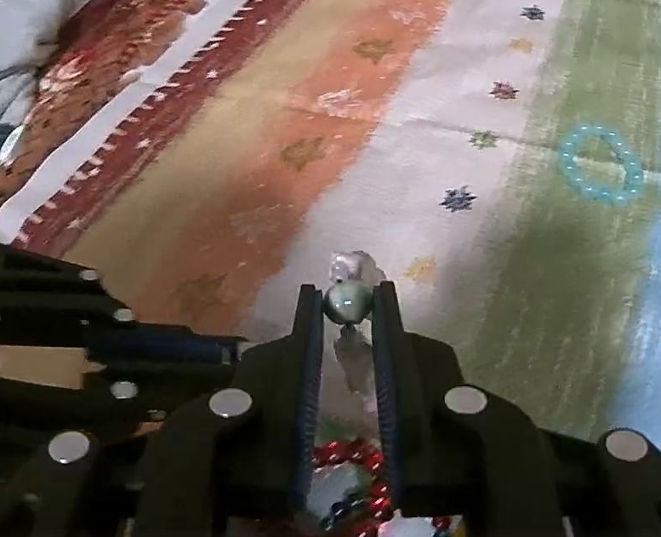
Question: What's the depth of pixel 230,217 in this frame? Roughly is fine. Say it as you would aloud.
Answer: fifteen inches

Question: What's the depth to pixel 627,192? Roughly is fine. Say it as you would aloud.
Answer: twelve inches

Question: Who is nearer to the camera, pixel 10,52 or pixel 273,155?
Answer: pixel 273,155

